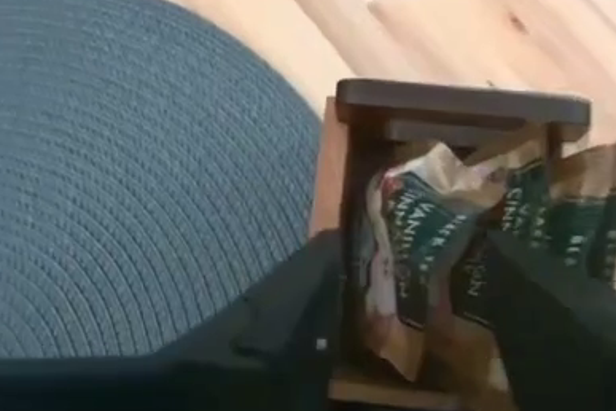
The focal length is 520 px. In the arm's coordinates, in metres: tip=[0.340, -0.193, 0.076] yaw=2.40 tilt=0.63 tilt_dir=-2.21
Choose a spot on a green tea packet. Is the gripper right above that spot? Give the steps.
Green tea packet: at (409, 254)
Spot straight below the gripper: (416, 259)
Gap right in the image ≈ -0.001 m
Gap up in the image ≈ 0.001 m
Image right, in the arm's axes = (cos(yaw), sin(yaw)) = (cos(2.40), sin(2.40)) = (-0.737, 0.675)
Image up, in the arm's axes = (-sin(yaw), cos(yaw)) = (-0.675, -0.737)
Move = gap right × image right + gap up × image up = -0.001 × (-0.737, 0.675) + 0.001 × (-0.675, -0.737) = (0.000, -0.001) m
Target = tip + move = (0.340, -0.193) + (0.000, -0.001) = (0.340, -0.194) m
Length of the move = √(0.000² + (-0.001)²) = 0.001 m
Lined up (within 0.02 m)? 0.001 < 0.02, so yes
